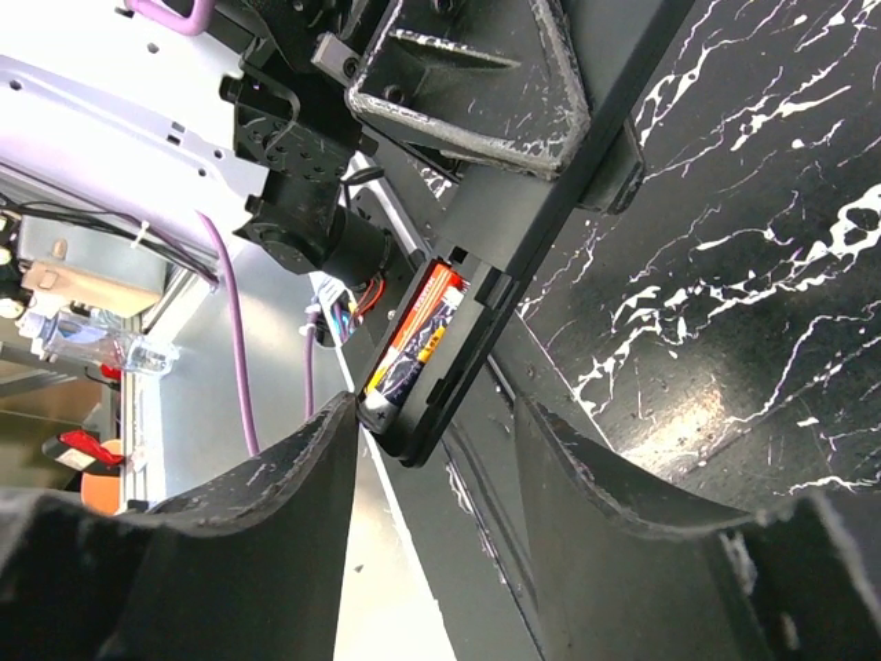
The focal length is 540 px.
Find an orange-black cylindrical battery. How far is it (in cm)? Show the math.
Position in the image: (420, 333)
Edge pixels: (367, 426), (454, 273)
Apparent span = sqrt((454 - 367)**2 + (426 - 273)**2) = 176 px
True span ~ 4.7 cm
Depth = focal length * true span / apparent span = 540 * 4.7 / 176 = 14.4 cm
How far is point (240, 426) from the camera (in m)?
0.613
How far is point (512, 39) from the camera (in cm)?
13.4
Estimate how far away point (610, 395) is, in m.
0.338
